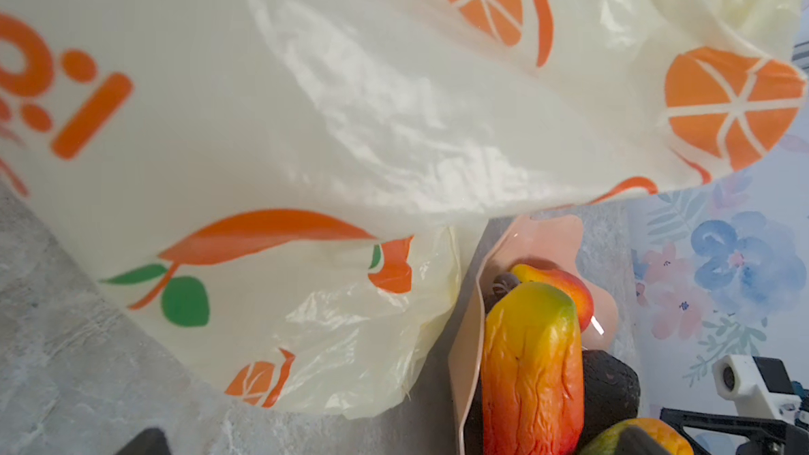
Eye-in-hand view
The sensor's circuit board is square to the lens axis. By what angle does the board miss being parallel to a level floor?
52°

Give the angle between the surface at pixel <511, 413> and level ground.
83°

